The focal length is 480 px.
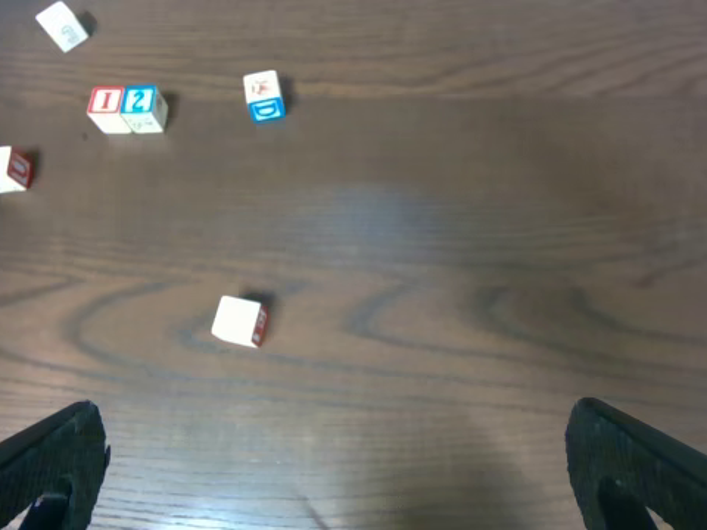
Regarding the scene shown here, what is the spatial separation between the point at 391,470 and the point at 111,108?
0.38 meters

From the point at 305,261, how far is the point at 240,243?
58 millimetres

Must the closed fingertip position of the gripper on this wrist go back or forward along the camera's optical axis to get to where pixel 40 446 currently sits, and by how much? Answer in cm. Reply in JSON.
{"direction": "back", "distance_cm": 2.0}

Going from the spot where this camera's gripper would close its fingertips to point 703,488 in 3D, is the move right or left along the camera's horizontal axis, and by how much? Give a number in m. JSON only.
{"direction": "right", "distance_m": 0.050}

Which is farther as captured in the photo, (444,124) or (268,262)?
(444,124)

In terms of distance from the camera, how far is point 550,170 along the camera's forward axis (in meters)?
0.41

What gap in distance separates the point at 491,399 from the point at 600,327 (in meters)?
0.10

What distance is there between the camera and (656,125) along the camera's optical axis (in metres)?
0.42

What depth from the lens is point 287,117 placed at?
440 millimetres

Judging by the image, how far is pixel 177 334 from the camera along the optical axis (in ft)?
1.24

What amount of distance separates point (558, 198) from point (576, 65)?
13.9 cm

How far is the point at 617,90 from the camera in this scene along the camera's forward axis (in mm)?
437

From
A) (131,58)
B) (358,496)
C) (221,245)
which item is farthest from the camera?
(131,58)

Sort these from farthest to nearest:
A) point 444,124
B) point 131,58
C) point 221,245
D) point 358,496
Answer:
point 131,58
point 444,124
point 221,245
point 358,496

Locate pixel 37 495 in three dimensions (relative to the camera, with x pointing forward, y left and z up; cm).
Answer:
(7.5, 5.1, -3.8)

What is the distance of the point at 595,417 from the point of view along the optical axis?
0.285 ft

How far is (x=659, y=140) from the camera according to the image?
419 mm

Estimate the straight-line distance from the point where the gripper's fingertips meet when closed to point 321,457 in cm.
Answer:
27.1

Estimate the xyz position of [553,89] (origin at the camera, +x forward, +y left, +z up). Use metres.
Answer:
(0.440, -0.180, 0.160)

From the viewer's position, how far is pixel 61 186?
0.42 meters

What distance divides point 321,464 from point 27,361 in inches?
9.96

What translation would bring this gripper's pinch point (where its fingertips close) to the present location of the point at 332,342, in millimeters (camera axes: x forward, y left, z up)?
(276, 12, -25)

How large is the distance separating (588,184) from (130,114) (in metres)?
0.40

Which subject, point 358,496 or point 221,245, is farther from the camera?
point 221,245

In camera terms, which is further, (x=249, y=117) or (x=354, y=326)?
(x=249, y=117)

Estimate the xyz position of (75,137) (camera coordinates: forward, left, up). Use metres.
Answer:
(0.441, 0.266, 0.122)

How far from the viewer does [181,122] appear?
44.3 centimetres
